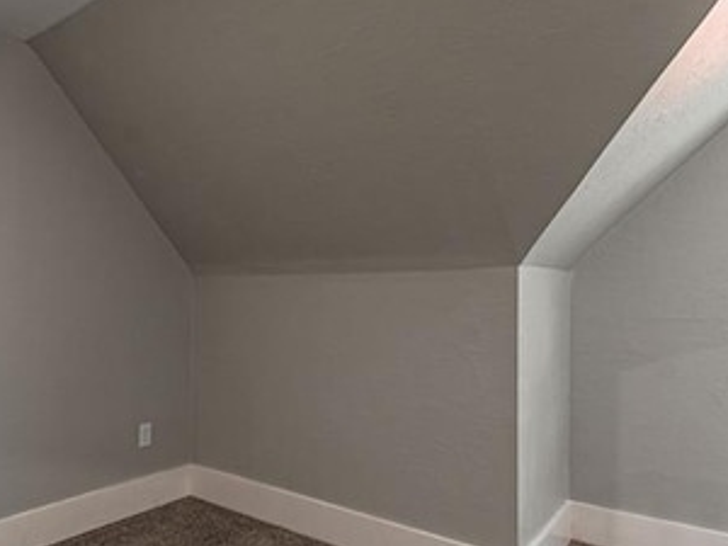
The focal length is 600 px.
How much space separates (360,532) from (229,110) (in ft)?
6.14

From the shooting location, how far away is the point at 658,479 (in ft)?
9.76

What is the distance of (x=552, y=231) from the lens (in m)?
2.37

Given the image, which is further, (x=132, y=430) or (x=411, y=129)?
(x=132, y=430)

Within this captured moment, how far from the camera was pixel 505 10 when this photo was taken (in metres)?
1.78

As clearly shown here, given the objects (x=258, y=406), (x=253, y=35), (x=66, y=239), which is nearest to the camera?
(x=253, y=35)

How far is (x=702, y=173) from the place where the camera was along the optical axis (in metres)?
2.98

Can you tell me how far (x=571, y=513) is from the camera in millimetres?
3057

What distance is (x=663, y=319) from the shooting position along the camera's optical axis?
3.00 meters

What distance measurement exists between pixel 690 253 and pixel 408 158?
1422 millimetres

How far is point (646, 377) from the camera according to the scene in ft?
9.92

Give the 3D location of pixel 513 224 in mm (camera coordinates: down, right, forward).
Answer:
(-159, 469, 2310)

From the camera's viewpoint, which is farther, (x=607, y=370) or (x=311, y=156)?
(x=607, y=370)

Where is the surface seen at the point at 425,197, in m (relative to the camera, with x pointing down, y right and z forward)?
(-0.27, 0.18, 2.34)

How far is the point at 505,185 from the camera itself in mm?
2203

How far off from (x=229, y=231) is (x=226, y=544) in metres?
1.46

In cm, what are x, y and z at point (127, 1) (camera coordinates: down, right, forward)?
(-98, -86, 205)

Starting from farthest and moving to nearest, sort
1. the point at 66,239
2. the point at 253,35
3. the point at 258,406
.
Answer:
the point at 258,406, the point at 66,239, the point at 253,35

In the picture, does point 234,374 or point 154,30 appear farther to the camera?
point 234,374

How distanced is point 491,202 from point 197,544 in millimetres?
1862

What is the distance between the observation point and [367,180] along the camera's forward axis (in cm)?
236

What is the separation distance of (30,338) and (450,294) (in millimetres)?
1777

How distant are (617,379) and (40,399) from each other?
102 inches
